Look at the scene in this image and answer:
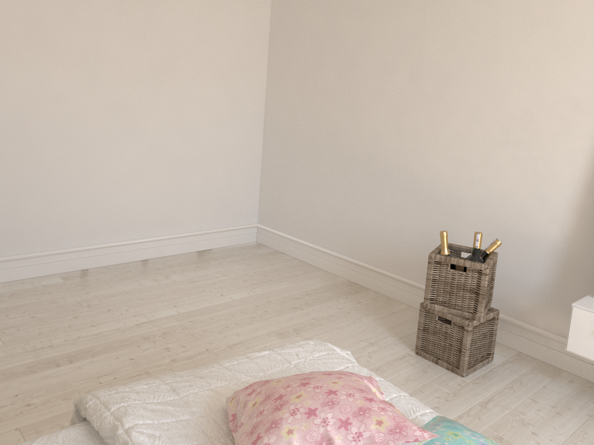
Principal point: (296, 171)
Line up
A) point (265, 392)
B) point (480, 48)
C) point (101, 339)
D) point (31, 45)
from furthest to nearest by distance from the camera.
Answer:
point (31, 45), point (480, 48), point (101, 339), point (265, 392)

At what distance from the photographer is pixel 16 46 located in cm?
296

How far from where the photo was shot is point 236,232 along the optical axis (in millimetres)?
4199

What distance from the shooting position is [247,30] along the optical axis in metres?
3.99

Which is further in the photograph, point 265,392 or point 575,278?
point 575,278

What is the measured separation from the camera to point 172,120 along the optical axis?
12.1 ft

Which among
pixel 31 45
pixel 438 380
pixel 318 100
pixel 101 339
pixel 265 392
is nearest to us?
pixel 265 392

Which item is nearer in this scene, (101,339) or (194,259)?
(101,339)

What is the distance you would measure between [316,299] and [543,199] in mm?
1429

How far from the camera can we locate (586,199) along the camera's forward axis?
7.89 ft

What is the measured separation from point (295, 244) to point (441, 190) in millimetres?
1379

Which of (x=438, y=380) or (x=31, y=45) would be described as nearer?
(x=438, y=380)

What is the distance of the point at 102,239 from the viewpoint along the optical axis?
137 inches

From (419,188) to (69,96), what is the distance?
2.24m

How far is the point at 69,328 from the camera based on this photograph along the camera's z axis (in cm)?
257

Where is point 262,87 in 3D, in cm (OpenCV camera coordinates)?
(-28, -68, 417)

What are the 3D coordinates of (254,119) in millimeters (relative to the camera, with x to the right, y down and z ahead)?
(-342, -423, 4164)

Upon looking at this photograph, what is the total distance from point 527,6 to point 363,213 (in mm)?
1587

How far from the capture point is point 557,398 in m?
2.24

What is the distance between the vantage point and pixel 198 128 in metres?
3.83

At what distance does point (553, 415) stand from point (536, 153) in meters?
1.20

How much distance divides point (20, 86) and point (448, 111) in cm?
250

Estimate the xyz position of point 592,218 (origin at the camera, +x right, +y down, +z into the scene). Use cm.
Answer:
(138, 22, 239)
